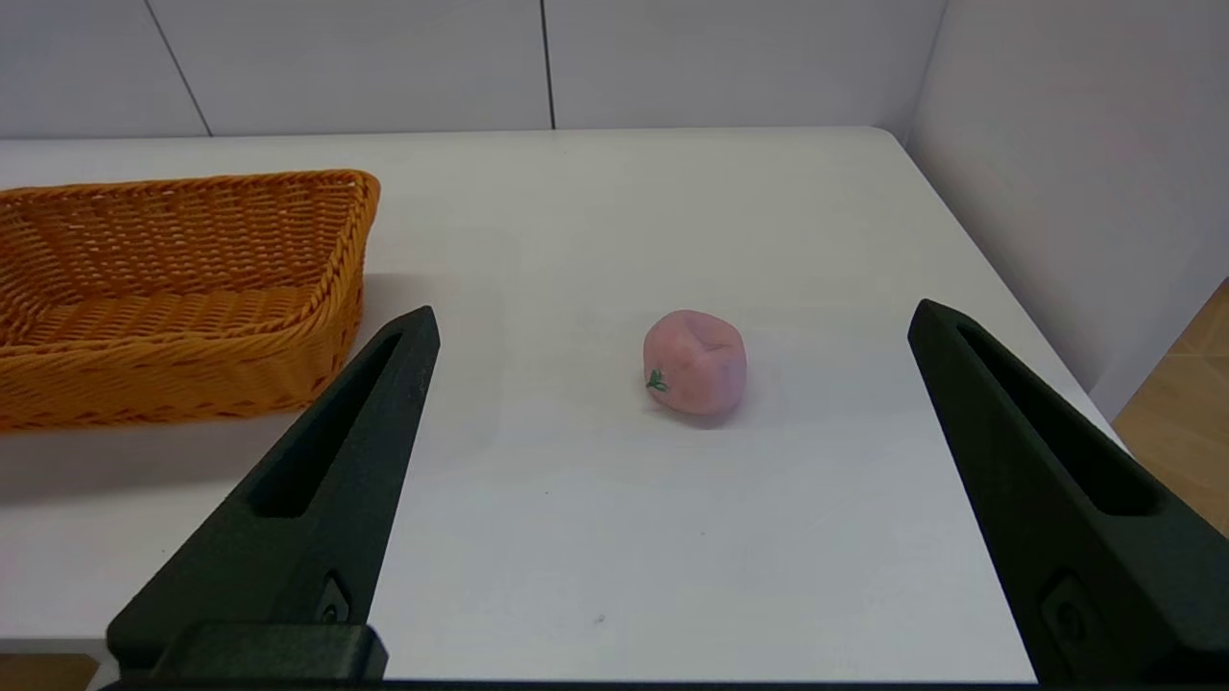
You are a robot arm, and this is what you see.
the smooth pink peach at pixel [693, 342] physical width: 5.9 centimetres
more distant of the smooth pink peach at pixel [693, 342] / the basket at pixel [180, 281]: The basket
